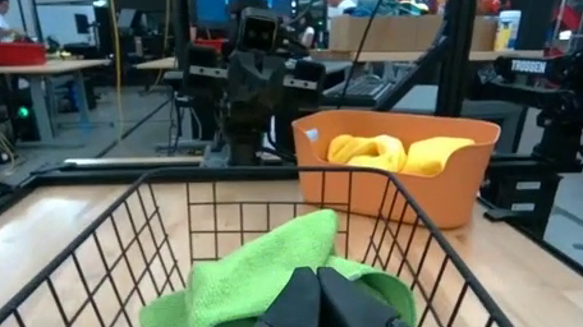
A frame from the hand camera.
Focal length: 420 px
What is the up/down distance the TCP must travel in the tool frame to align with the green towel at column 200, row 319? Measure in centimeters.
down by 7.5 cm

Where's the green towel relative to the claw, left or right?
left

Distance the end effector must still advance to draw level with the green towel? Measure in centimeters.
about 10.3 cm

